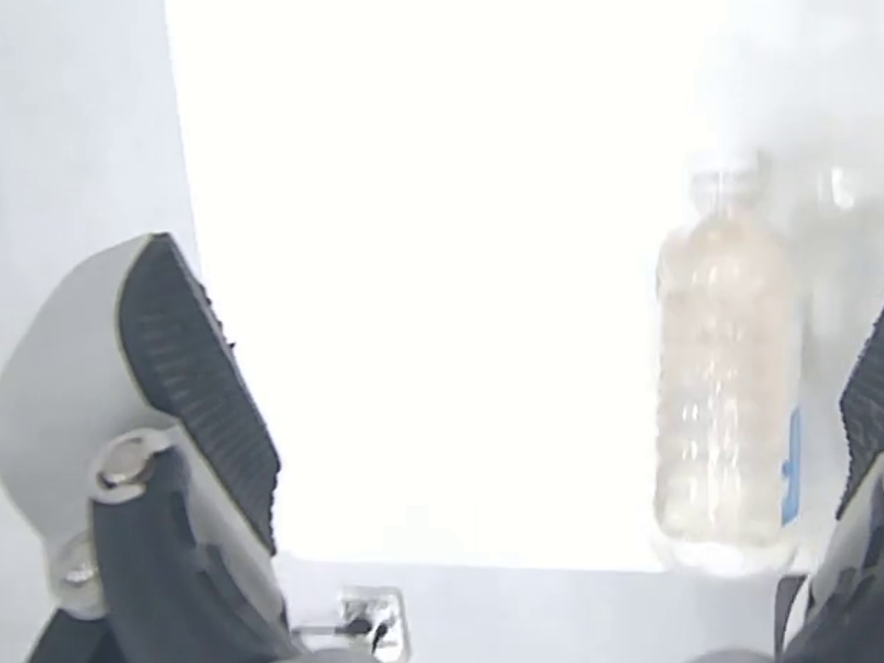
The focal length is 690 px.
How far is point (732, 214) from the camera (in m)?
0.32
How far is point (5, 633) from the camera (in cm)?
134.7
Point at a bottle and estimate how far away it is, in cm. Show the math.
Pixel: (729, 360)
Opposite edges: (725, 574), (731, 157)
Apparent span = √((731 − 725)² + (574 − 157)²) = 417 px
Physical span ≈ 20.5 cm
Depth = focal length × physical span / apparent span = 690 × 20.5 / 417 = 33.9 cm
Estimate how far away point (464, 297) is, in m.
0.36
